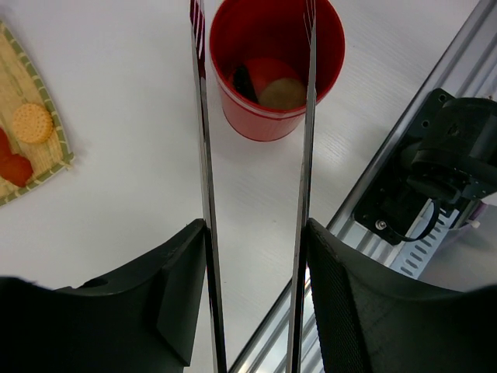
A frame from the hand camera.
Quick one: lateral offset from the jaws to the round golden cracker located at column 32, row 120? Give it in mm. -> left: 261 mm
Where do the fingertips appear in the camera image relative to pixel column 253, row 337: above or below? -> above
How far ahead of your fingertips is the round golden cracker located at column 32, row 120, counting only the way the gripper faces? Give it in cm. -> 20.2 cm
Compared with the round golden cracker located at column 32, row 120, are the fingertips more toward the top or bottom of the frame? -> bottom
